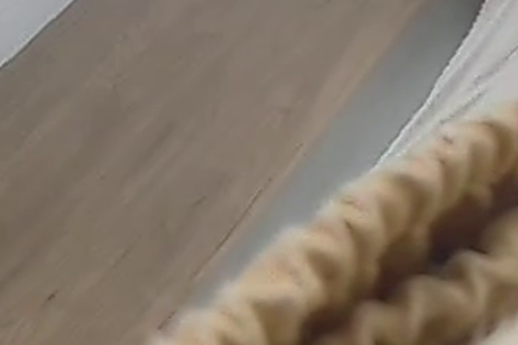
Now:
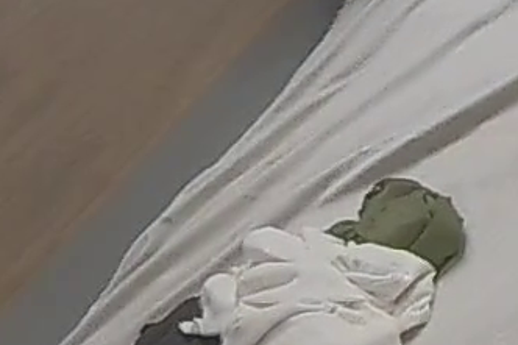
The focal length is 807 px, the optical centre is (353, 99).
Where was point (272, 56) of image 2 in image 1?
[415, 64]
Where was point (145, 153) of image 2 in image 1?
[281, 184]
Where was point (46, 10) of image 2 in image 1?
[159, 40]
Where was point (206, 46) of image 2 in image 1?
[339, 59]
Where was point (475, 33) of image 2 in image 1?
out of view
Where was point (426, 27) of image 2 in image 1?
out of view
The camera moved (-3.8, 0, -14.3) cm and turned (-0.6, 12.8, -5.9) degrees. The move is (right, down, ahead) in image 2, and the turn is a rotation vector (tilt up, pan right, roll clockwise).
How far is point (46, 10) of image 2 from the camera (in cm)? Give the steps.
Match in image 1: (159, 40)
Lens distortion: too large to triangulate
Depth by eye ≈ 118.2 cm
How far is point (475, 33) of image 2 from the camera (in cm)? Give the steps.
Match in image 1: out of view, so can't triangulate
Depth by eye ≈ 98.6 cm
